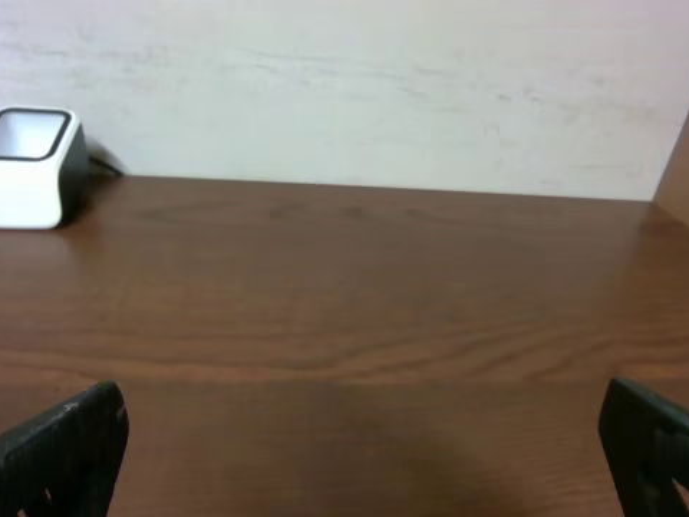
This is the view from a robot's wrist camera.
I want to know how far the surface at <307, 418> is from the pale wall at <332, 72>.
Around 38.8 cm.

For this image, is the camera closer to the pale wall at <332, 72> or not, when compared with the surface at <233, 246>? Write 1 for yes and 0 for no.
0

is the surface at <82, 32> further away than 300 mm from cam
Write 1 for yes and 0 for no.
1

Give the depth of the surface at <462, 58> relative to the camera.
Maybe 52.1 cm.

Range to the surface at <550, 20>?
Approximately 50.7 cm.

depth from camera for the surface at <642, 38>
52.1 cm from the camera.

